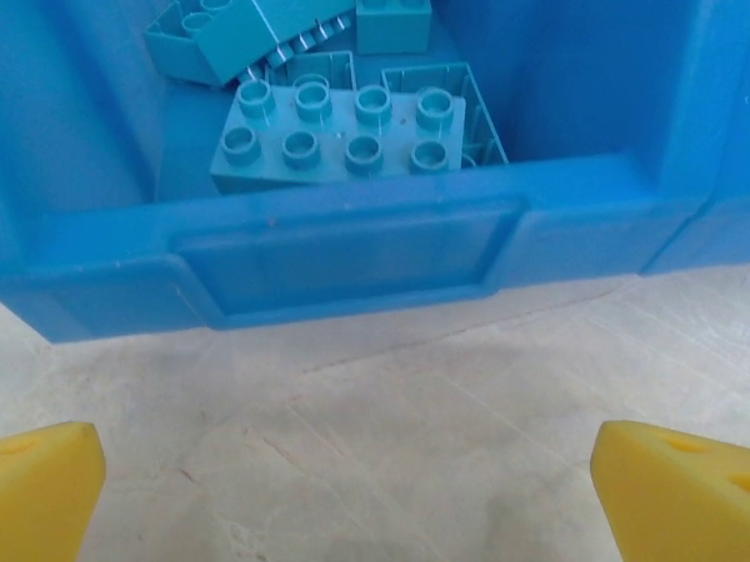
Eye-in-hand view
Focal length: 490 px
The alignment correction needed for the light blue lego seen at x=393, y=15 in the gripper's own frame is 20 millimetres to the right and 76 millimetres up.
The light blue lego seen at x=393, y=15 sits 175 millimetres from the gripper's fingertips.
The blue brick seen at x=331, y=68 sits 136 millimetres from the gripper's fingertips.
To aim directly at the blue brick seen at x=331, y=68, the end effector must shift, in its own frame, up.
